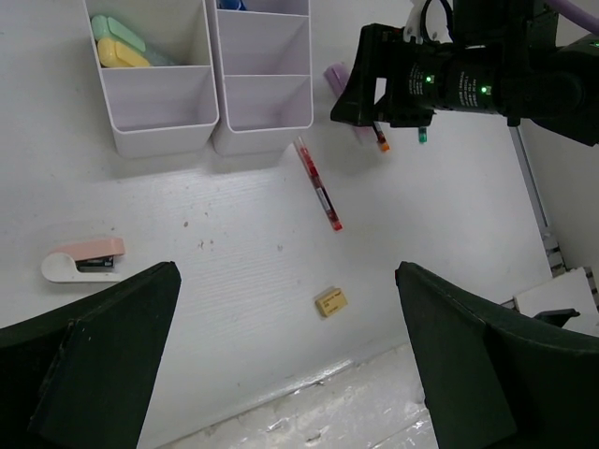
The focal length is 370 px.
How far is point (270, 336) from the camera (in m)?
0.406
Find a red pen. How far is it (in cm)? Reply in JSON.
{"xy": [302, 150], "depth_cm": 45.5}
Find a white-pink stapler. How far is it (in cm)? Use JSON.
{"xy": [86, 262], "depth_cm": 32.9}
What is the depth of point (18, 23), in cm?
35.6
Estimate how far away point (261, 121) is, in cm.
44.0
